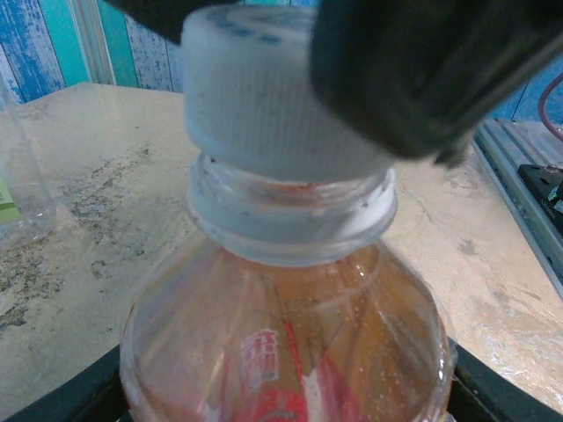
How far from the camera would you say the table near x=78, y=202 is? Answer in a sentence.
The table near x=78, y=202 lies at roughly 33.6 centimetres from the camera.
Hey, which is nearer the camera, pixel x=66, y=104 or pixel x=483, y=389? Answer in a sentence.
The nearer to the camera, of pixel x=66, y=104 and pixel x=483, y=389, is pixel x=483, y=389.
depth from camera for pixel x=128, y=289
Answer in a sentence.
The photo places pixel x=128, y=289 at a depth of 25.0 centimetres.
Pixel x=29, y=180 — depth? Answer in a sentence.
As far as I can tell, pixel x=29, y=180 is 26.8 centimetres from the camera.
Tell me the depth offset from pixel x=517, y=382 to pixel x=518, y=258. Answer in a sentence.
The additional distance from the camera to pixel x=518, y=258, beyond pixel x=517, y=382, is 9.4 centimetres.
